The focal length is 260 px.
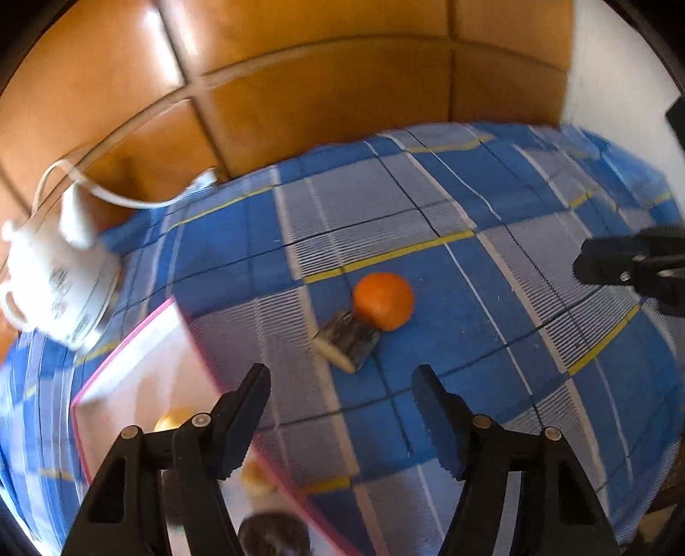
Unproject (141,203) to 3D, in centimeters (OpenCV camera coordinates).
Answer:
(-24.8, -11.8, 24.1)

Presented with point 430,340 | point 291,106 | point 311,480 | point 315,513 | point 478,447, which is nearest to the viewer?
point 478,447

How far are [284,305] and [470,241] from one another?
0.584 ft

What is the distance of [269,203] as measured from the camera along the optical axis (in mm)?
285

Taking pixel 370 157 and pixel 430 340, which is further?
pixel 370 157

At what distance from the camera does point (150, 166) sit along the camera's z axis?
0.908 feet

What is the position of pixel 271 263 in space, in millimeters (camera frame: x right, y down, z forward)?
(-64, -33, 236)

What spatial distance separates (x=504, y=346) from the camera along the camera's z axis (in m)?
0.17

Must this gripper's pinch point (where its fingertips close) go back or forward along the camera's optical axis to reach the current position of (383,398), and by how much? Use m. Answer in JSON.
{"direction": "forward", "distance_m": 0.034}

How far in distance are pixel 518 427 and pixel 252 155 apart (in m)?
0.44

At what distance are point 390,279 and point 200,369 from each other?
0.529 ft

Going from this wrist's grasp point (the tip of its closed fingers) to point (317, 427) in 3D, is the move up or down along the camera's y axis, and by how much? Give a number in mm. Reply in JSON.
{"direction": "down", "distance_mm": 50}

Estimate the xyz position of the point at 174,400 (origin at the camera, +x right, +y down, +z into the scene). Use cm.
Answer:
(-13.6, 8.3, 17.3)

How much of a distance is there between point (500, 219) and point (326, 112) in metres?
0.28

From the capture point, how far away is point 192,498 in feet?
0.13

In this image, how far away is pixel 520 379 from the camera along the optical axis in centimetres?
15.3

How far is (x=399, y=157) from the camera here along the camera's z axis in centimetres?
29.9

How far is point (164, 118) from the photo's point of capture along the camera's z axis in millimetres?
231

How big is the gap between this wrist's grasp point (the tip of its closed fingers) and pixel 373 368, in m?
0.05

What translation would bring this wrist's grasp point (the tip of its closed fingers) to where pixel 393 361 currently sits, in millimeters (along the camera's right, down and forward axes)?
(37, 9, 47)

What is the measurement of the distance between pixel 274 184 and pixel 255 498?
330mm

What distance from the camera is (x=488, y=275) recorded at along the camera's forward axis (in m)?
0.20

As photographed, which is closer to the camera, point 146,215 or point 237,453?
point 237,453

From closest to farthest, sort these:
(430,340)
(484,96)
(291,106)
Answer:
1. (430,340)
2. (291,106)
3. (484,96)

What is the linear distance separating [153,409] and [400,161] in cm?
38.0

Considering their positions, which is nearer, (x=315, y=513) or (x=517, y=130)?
(x=315, y=513)

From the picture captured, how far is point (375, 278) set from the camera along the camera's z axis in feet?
0.57
